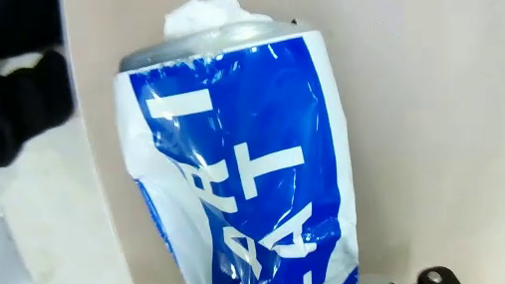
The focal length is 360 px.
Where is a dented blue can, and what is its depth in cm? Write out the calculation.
Location: (243, 198)
Endpoints: (159, 229), (355, 206)
Size in the image = √((355 − 159)² + (229 − 206)²) = 197 px
Actual size ≈ 5.4 cm
Distance = focal length × actual size / size in the image = 360 × 5.4 / 197 = 9.9 cm
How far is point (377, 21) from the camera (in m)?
0.113
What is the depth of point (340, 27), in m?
0.114
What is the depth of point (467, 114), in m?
0.122
